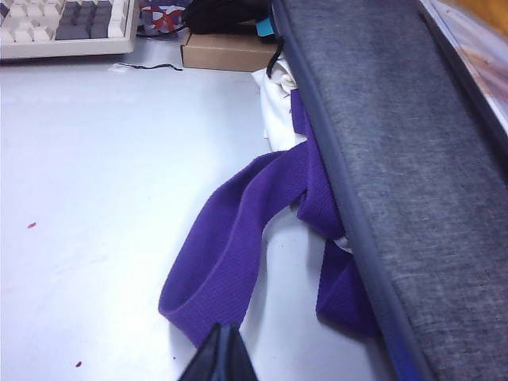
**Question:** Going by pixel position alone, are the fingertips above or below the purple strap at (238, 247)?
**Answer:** below

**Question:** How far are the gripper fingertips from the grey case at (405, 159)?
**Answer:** 0.157 metres

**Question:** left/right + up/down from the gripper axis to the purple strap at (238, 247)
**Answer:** 0.005 metres to the left and 0.060 metres down

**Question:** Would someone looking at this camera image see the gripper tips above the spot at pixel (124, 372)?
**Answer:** yes

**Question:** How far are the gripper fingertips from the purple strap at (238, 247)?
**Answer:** 0.119 metres

